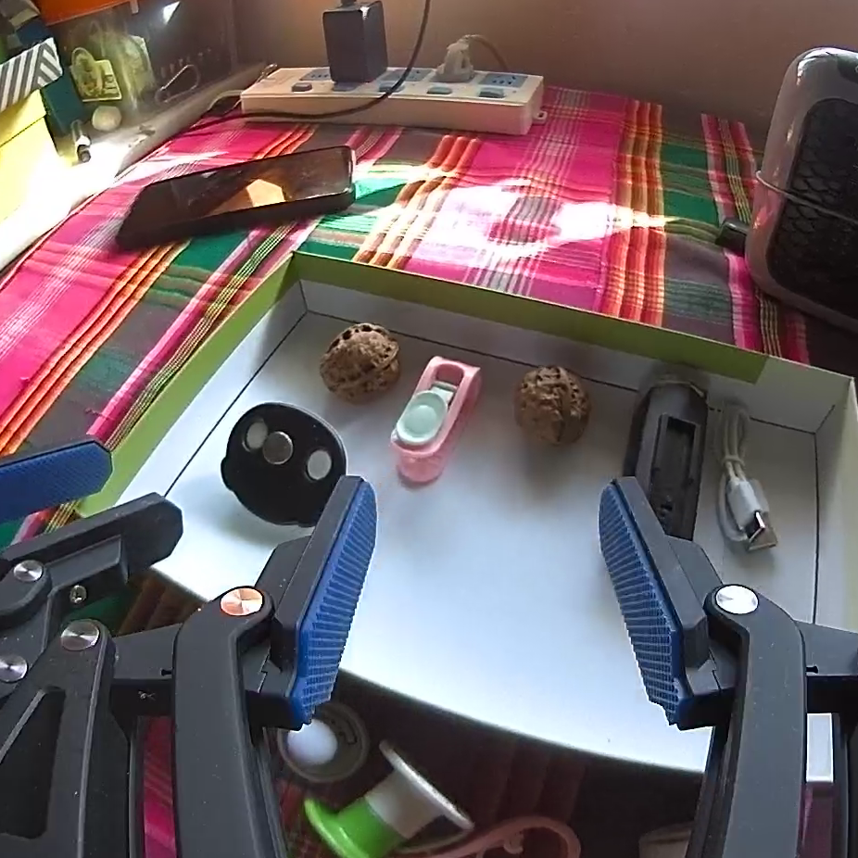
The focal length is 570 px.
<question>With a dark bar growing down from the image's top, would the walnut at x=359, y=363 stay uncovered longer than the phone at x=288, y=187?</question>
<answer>yes</answer>
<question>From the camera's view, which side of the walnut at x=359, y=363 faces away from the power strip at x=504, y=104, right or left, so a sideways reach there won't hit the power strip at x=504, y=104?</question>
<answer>left</answer>
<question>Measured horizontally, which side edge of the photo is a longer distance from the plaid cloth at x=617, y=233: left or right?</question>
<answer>left</answer>
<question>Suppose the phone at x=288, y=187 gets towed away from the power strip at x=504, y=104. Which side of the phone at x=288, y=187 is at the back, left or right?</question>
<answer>right</answer>
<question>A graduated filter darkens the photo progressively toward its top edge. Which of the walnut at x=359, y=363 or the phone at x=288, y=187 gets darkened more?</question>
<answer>the phone</answer>
